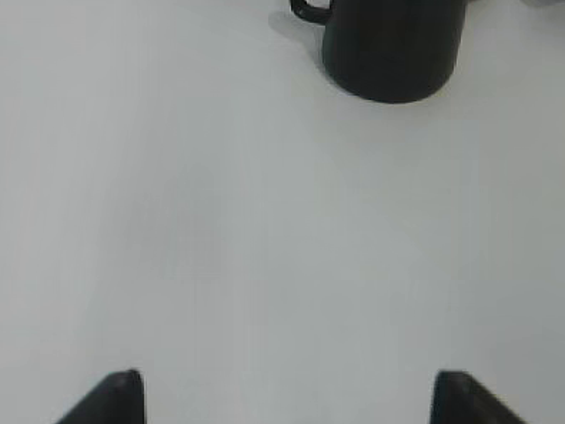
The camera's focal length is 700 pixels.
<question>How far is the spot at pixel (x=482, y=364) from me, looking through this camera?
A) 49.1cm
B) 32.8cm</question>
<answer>B)</answer>
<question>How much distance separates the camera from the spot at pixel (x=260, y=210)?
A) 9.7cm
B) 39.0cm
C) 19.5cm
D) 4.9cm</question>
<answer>B)</answer>
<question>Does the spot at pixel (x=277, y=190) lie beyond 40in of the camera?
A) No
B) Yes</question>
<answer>A)</answer>
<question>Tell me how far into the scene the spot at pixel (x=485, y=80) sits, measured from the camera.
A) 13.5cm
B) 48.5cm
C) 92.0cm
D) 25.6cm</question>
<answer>B)</answer>
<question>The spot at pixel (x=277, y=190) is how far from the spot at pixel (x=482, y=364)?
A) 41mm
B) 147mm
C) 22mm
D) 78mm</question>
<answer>B)</answer>
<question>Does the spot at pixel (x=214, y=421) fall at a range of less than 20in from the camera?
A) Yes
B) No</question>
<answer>A)</answer>
